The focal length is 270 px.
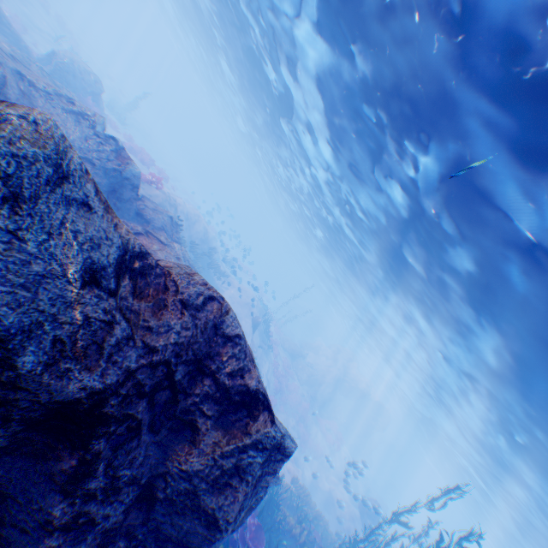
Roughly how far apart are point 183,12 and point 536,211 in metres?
42.3

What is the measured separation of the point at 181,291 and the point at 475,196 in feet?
29.7

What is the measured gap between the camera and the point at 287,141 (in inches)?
901

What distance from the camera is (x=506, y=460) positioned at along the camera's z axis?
17.6 meters

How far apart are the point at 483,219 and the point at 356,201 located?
8702mm

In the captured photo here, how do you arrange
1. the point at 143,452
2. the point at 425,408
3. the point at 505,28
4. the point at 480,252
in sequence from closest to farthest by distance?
the point at 143,452 → the point at 505,28 → the point at 480,252 → the point at 425,408

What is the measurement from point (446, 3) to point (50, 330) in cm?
934

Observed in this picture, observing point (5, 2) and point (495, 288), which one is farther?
point (5, 2)

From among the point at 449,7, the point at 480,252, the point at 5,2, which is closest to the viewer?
the point at 449,7

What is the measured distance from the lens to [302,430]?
27438 millimetres

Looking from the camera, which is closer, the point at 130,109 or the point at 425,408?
the point at 425,408

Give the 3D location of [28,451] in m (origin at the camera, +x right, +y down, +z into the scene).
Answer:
(-2.05, 1.48, 2.29)

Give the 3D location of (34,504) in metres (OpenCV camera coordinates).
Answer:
(-2.00, 1.93, 2.29)

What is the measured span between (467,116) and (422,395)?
2964cm

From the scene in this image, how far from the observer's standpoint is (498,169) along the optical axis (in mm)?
7105

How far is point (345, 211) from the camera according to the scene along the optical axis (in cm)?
1941

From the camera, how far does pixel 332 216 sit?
74.9 ft

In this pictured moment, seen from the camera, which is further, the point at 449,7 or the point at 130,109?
the point at 130,109

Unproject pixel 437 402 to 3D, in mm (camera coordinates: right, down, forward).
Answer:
(15078, 11912, 25328)

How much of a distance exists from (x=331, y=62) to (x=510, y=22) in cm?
733

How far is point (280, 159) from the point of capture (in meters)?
28.7

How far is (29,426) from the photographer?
2178mm

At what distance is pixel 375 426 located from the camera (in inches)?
1594
